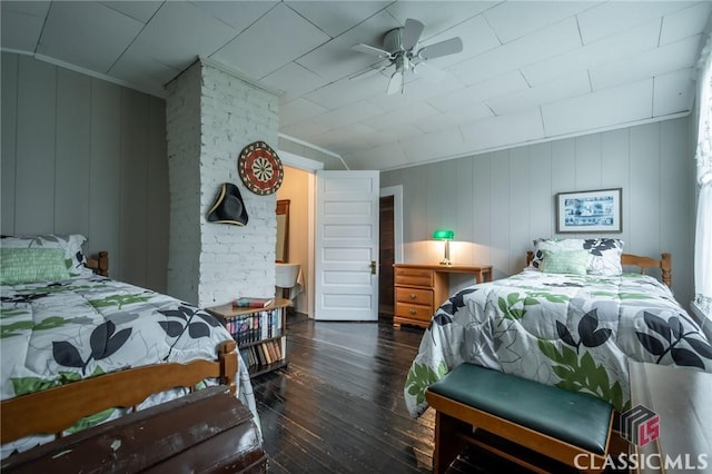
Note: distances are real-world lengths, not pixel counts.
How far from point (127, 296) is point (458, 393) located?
162 cm

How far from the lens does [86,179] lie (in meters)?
2.58

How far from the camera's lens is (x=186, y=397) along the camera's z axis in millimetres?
1128

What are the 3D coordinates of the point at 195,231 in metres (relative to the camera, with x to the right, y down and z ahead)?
(-1.35, -0.04, 2.55)

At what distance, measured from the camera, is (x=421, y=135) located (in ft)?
13.4

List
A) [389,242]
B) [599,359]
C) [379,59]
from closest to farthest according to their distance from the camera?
1. [599,359]
2. [379,59]
3. [389,242]

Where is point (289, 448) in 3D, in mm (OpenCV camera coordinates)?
(-350, 1120, 1601)

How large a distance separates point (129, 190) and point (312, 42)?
6.94ft

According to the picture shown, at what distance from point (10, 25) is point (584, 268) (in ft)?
15.6

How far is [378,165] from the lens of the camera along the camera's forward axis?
4.77 metres

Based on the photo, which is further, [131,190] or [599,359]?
[131,190]

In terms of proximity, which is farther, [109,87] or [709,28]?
[109,87]

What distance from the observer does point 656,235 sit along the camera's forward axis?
2.93 metres

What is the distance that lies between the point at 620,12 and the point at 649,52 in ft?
2.26

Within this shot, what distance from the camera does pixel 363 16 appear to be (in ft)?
6.53

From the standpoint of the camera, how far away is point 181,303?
1.43 meters

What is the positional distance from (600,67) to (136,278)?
447 centimetres

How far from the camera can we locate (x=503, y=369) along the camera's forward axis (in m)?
1.64

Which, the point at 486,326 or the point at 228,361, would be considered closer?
the point at 228,361

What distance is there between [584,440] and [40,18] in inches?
146

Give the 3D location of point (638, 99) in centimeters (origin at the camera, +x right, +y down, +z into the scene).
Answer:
(266, -130, 286)

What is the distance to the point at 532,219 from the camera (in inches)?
140

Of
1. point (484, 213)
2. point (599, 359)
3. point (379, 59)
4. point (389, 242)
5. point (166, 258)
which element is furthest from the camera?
point (389, 242)
